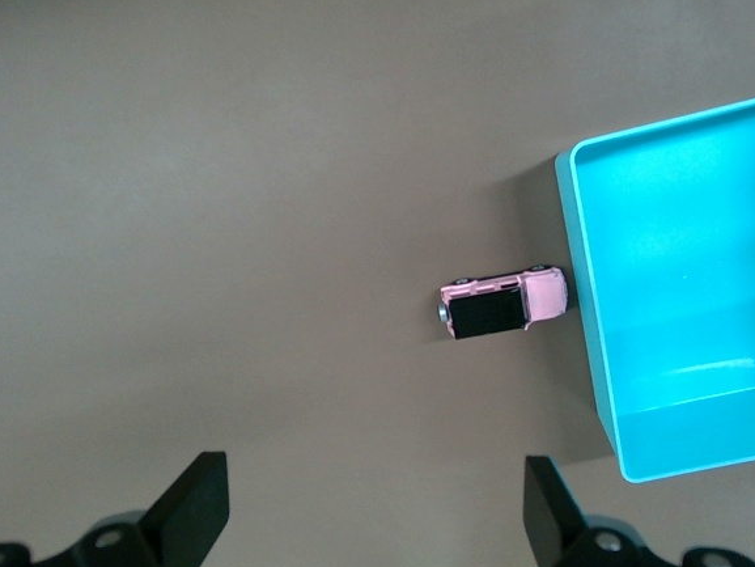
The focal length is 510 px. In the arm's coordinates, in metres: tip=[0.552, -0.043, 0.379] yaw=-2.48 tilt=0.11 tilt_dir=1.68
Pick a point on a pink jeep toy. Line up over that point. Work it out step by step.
Pink jeep toy: at (504, 301)
Spot straight below the gripper: (421, 261)
Error right in the picture ~ 0.084 m
Error up in the picture ~ -0.032 m
Picture right, in the arm's axes = (cos(yaw), sin(yaw)) = (cos(-2.48), sin(-2.48)) = (-0.789, -0.614)
Picture up, in the arm's axes = (-sin(yaw), cos(yaw)) = (0.614, -0.789)
Move = error right * picture right + error up * picture up = 0.084 * (-0.789, -0.614) + (-0.032) * (0.614, -0.789) = (-0.086, -0.026) m
Target = tip + move = (0.552, -0.043) + (-0.086, -0.026) = (0.466, -0.069) m
Length of the move = sqrt((-0.086)**2 + (-0.026)**2) = 0.090 m
Lined up before the move (within 0.02 m)? 0.090 >= 0.02, so no
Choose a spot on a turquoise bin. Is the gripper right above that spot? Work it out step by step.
Turquoise bin: at (588, 307)
Spot straight below the gripper: (421, 261)
Error right in the picture ~ 0.162 m
Error up in the picture ~ -0.034 m
Picture right, in the arm's axes = (cos(yaw), sin(yaw)) = (cos(-2.48), sin(-2.48)) = (-0.789, -0.614)
Picture up, in the arm's axes = (-sin(yaw), cos(yaw)) = (0.614, -0.789)
Move = error right * picture right + error up * picture up = 0.162 * (-0.789, -0.614) + (-0.034) * (0.614, -0.789) = (-0.149, -0.073) m
Target = tip + move = (0.552, -0.043) + (-0.149, -0.073) = (0.403, -0.116) m
Length of the move = sqrt((-0.149)**2 + (-0.073)**2) = 0.166 m
Lined up (within 0.02 m)? 0.166 >= 0.02, so no
